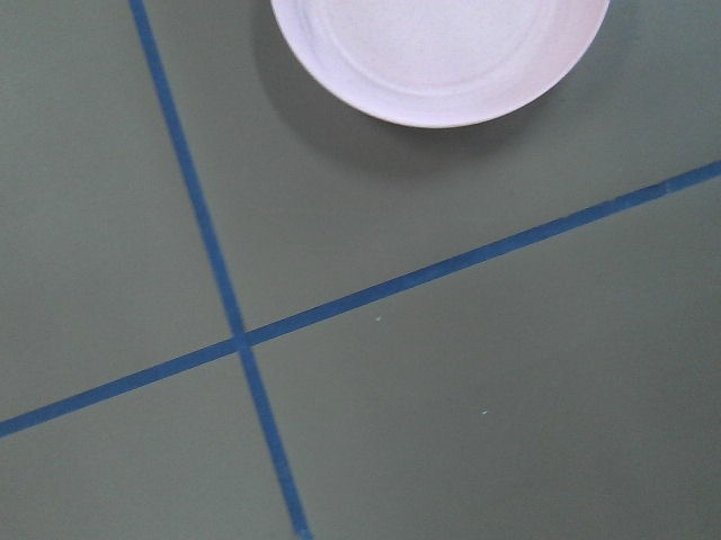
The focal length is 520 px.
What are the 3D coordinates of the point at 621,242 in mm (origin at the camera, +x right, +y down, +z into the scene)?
(177, -21, 357)

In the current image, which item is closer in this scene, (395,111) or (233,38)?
(395,111)

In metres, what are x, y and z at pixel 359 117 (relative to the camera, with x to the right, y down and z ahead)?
(-0.001, -0.108, 0.365)

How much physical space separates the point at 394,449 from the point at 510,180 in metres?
0.200

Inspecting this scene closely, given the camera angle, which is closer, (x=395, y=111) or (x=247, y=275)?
(x=395, y=111)

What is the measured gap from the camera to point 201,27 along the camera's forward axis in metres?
0.370

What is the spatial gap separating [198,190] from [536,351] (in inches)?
10.12

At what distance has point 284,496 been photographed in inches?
13.89

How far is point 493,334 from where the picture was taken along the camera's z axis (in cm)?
35.6

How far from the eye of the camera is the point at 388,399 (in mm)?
355

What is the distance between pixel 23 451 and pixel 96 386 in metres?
0.067

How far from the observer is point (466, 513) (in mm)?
350

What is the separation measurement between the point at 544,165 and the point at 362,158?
126mm

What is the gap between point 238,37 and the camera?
1.212 ft

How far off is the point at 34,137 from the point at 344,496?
0.331m

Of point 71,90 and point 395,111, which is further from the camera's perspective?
point 71,90

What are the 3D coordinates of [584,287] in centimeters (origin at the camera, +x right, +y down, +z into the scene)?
(15.2, 1.0, 35.7)

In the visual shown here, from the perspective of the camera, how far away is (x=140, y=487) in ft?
1.165

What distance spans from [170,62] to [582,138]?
293 millimetres

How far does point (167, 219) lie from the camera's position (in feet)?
1.196

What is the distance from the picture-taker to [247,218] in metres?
0.363
